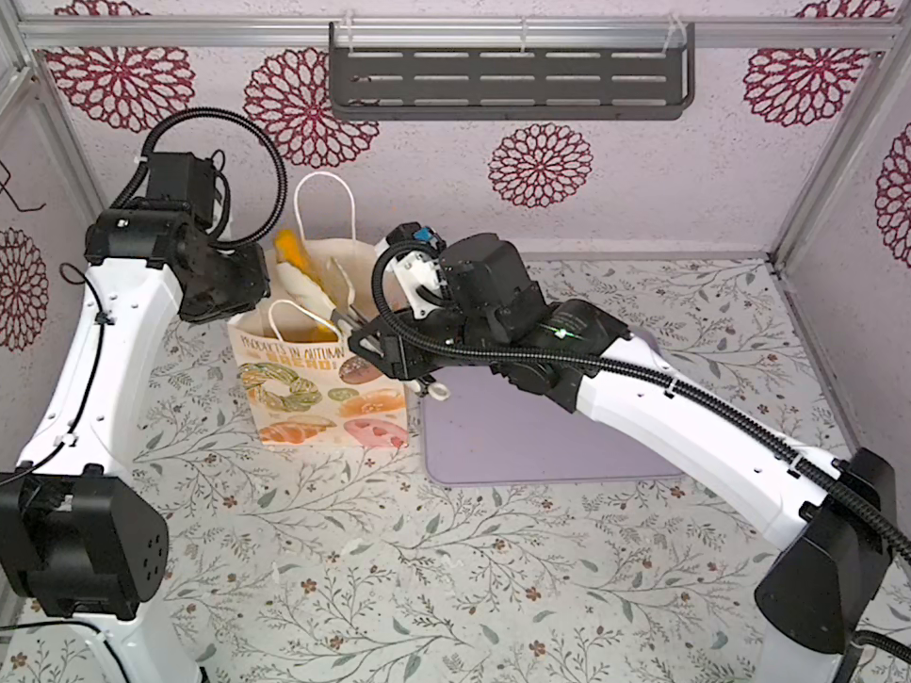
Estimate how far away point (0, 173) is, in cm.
86.6
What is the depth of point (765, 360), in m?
1.102
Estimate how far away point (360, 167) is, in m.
1.142
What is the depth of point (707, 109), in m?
1.070
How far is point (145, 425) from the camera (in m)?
1.029
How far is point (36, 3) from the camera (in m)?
0.929
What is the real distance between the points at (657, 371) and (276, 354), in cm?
44.4
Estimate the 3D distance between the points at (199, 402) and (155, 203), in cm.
48.4
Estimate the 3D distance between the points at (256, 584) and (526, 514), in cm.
35.9
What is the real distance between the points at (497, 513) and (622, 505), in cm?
16.9
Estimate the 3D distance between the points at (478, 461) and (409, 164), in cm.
48.7
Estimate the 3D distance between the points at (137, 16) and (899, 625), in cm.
123.9
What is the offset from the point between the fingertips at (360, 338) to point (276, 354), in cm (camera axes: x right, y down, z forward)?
-10.1, 2.0, 5.2
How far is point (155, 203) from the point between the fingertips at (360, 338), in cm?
24.7
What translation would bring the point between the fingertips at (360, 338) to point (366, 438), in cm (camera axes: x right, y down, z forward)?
-1.3, 14.6, 23.6
